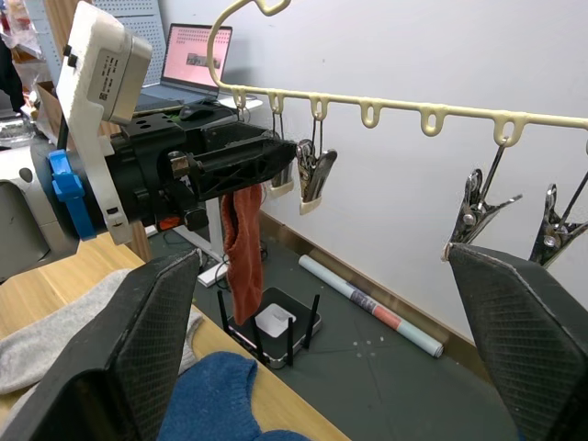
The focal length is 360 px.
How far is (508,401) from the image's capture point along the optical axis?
0.251ft

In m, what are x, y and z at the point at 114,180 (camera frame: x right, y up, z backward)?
(-0.093, 0.020, -0.184)

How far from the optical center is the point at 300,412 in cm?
31.0

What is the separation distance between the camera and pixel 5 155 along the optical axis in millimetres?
175

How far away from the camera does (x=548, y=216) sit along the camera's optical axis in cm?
16.6

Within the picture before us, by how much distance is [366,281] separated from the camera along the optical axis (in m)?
1.264

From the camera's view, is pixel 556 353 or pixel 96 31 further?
pixel 96 31

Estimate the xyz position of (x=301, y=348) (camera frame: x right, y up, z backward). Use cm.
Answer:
(2.1, -38.5, -105.8)

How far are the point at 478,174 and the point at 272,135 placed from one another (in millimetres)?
121

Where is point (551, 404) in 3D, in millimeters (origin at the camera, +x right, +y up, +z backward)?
(47, -34, -64)

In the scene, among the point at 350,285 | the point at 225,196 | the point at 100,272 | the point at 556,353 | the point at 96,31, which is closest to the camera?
the point at 556,353

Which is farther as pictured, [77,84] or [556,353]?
[77,84]

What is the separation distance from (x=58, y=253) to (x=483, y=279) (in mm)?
194

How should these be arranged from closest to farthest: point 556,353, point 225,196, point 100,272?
point 556,353
point 225,196
point 100,272

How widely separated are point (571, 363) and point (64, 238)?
205 mm

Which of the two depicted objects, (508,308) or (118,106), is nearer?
(508,308)

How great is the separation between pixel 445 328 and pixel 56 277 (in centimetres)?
102.9

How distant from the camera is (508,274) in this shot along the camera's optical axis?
0.077 metres

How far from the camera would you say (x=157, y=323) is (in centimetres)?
7.4

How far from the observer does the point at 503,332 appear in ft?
0.259

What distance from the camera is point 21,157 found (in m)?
0.175

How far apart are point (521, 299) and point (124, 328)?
7.7 cm
